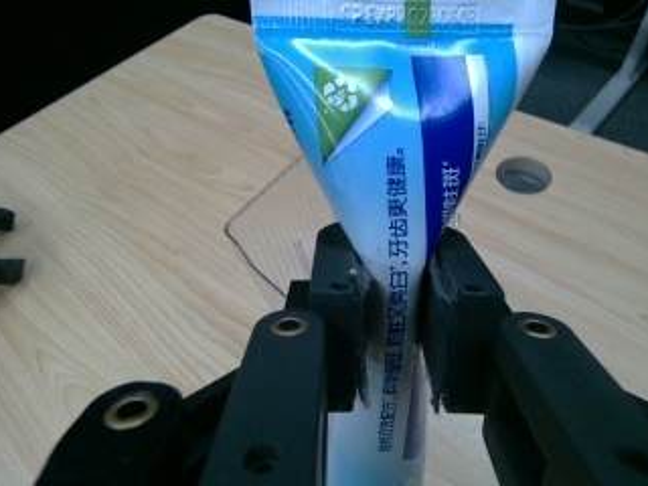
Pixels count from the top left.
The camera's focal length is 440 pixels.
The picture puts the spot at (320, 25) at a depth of 7.4cm.
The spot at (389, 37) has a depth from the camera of 7.3cm.
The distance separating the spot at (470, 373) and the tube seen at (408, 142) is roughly 4.2cm.
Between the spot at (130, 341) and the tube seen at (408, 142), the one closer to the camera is the tube seen at (408, 142).
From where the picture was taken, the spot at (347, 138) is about 7.7cm away.
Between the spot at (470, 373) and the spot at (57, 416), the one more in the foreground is the spot at (470, 373).
